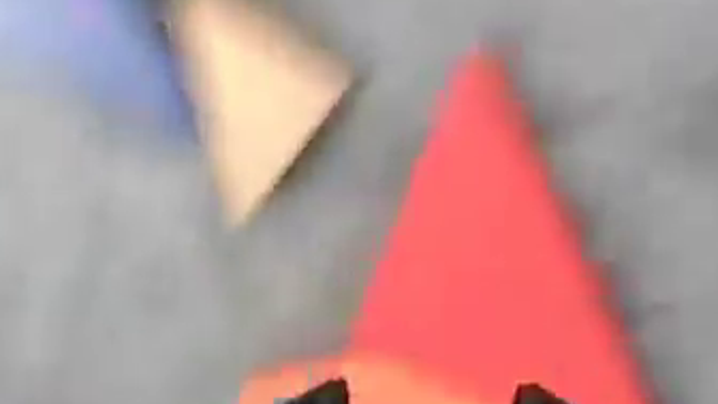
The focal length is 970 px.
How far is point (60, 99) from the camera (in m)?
0.186
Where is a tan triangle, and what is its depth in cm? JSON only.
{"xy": [266, 88], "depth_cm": 17.5}
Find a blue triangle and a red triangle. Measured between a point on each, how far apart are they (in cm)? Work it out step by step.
Blue triangle: pixel (56, 5), depth ≈ 16.7 cm
Red triangle: pixel (484, 298), depth ≈ 19.2 cm
Difference in the image plane ≈ 9.1 cm
Depth difference = 19.2 - 16.7 = 2.5 cm
Total distance = √(difference in the image plane² + depth difference²) = √(9.1² + 2.5²) = 9.4 cm
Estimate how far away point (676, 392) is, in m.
0.202
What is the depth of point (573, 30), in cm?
16.7
